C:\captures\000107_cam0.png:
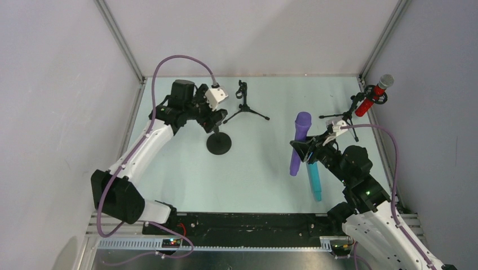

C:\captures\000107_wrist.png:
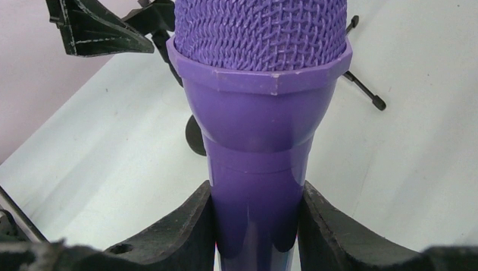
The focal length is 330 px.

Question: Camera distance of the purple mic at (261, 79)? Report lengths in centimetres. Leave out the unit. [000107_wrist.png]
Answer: 7

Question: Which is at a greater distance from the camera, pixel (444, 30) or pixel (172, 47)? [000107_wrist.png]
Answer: pixel (444, 30)

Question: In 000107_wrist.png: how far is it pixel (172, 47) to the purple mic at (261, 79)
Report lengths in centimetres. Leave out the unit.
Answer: 3

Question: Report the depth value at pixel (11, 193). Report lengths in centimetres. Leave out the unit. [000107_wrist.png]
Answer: 63

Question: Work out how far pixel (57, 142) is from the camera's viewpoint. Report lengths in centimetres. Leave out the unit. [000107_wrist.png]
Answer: 68

